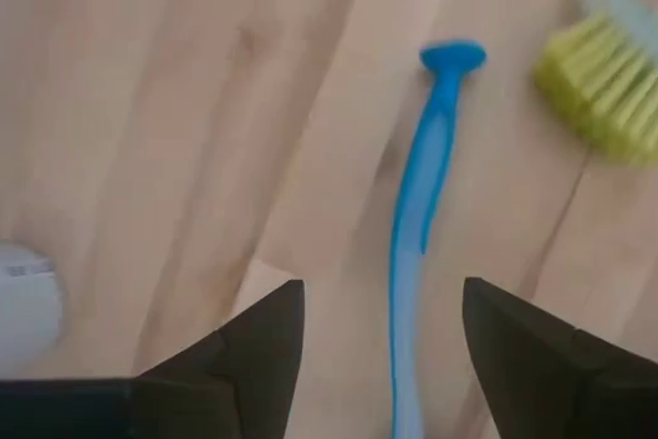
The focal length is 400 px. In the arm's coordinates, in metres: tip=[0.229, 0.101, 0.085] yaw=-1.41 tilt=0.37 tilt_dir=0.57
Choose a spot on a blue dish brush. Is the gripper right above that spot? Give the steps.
Blue dish brush: at (413, 269)
Where the gripper would land: (397, 262)
Offset right in the image ~ 0.007 m
Offset up in the image ~ -0.003 m
Image right, in the arm's axes = (cos(yaw), sin(yaw)) = (cos(-1.41), sin(-1.41)) = (0.160, -0.987)
Image up, in the arm's axes = (-sin(yaw), cos(yaw)) = (0.987, 0.160)
Move = offset right * image right + offset up * image up = 0.007 * (0.160, -0.987) + (-0.003) * (0.987, 0.160) = (-0.002, -0.007) m
Goal = tip + move = (0.229, 0.101) + (-0.002, -0.007) = (0.227, 0.094) m
Length of the move = sqrt((-0.002)**2 + (-0.007)**2) = 0.007 m
Lined up (within 0.02 m)? 0.007 < 0.02, so yes
